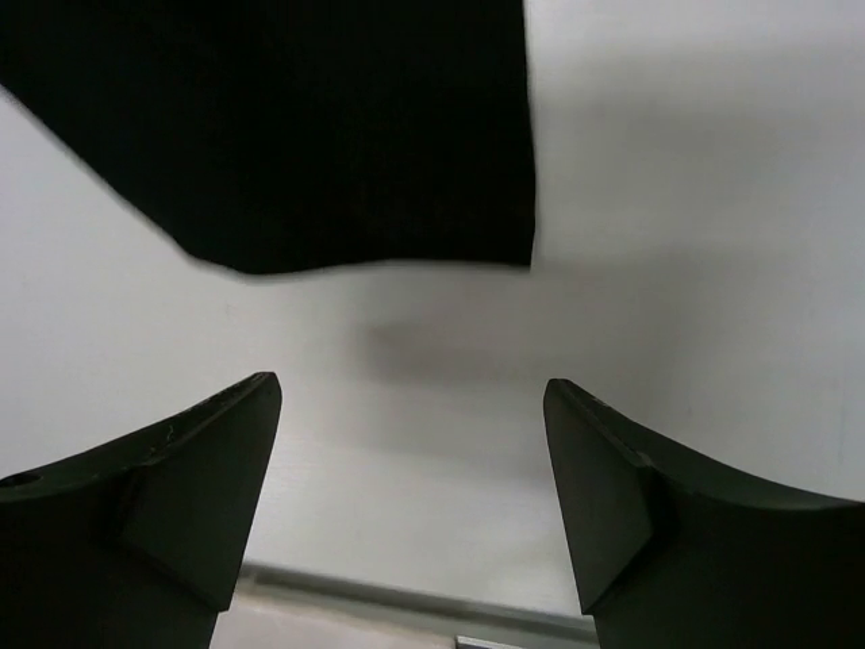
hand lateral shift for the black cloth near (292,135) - 3.5 cm to the left
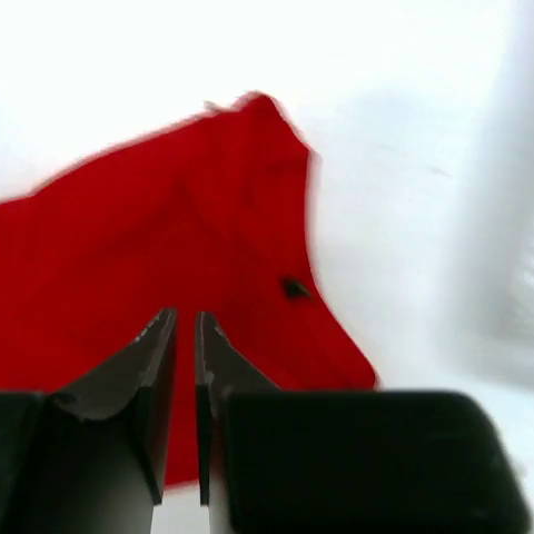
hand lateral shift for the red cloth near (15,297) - 11.3 cm to the left
